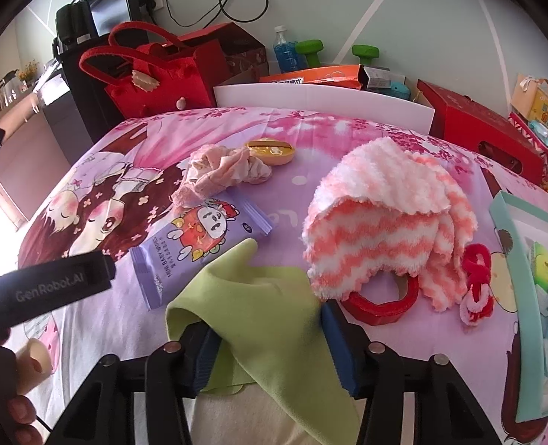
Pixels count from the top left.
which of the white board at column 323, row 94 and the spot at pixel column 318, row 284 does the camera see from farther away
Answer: the white board at column 323, row 94
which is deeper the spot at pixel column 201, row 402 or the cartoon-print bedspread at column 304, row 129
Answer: the cartoon-print bedspread at column 304, row 129
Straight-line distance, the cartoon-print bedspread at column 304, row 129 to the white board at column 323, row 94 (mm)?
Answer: approximately 116mm
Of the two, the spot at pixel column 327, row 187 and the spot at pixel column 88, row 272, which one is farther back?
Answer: the spot at pixel column 327, row 187
